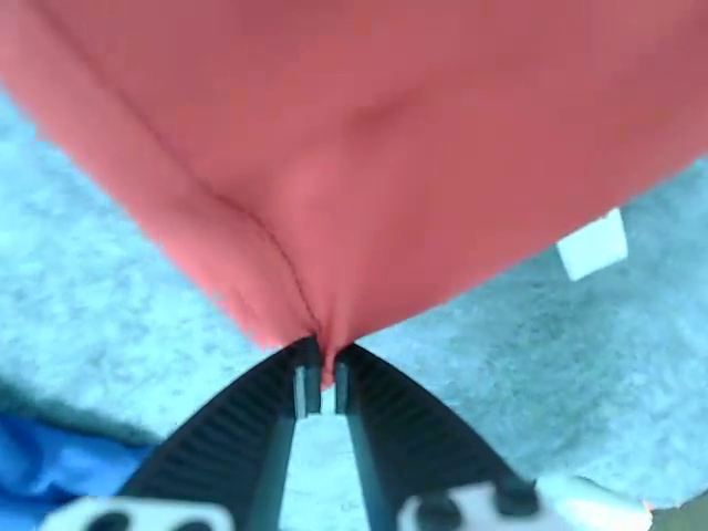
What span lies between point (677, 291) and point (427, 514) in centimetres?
13.1

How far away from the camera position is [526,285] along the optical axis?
151 millimetres

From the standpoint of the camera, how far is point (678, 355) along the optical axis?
176mm

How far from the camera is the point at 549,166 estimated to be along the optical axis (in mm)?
120

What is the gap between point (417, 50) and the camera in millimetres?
109

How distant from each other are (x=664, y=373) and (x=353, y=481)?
12.0 centimetres

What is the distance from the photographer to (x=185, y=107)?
11.0 cm

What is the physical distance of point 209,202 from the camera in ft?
0.386

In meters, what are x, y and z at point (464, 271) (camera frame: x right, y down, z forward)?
(0.030, 0.001, 0.133)

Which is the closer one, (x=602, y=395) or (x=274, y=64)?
(x=274, y=64)

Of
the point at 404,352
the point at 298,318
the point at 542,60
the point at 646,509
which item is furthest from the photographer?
the point at 646,509

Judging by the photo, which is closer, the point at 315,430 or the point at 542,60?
the point at 542,60

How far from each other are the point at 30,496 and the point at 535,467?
170 mm

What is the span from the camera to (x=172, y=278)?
5.23 inches

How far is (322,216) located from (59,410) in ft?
0.344

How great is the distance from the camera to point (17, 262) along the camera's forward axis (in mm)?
124

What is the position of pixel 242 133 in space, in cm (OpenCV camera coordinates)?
(-2.5, -3.0, 11.3)

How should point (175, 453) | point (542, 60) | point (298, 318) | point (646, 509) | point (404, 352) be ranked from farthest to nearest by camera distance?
point (646, 509)
point (404, 352)
point (298, 318)
point (542, 60)
point (175, 453)

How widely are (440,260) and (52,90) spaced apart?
9.6cm

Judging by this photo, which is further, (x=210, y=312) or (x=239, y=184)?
(x=210, y=312)

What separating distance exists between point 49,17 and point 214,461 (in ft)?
0.291

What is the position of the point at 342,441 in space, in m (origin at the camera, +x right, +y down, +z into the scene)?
(-0.004, 0.062, 0.178)

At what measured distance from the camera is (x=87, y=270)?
128 millimetres
